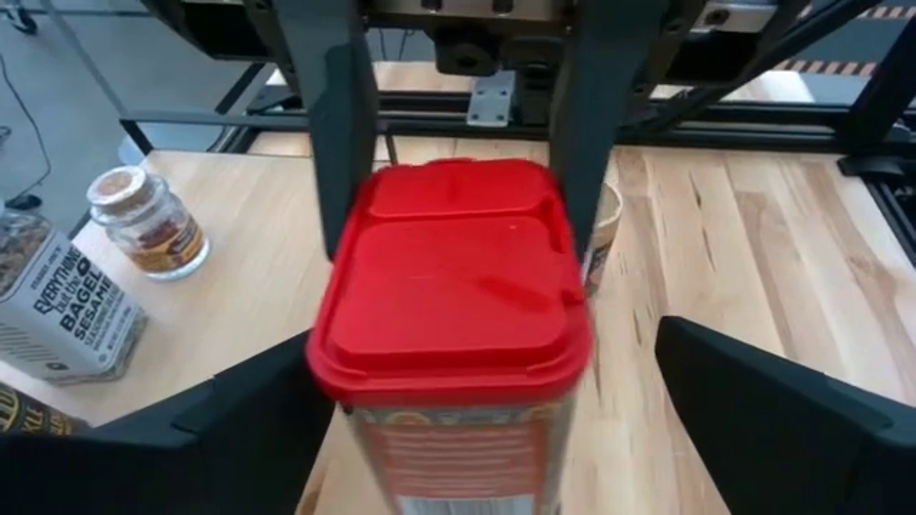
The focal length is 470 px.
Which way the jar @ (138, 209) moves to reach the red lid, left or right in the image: right.
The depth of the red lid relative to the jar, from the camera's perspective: closer.
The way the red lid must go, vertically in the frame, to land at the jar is up.
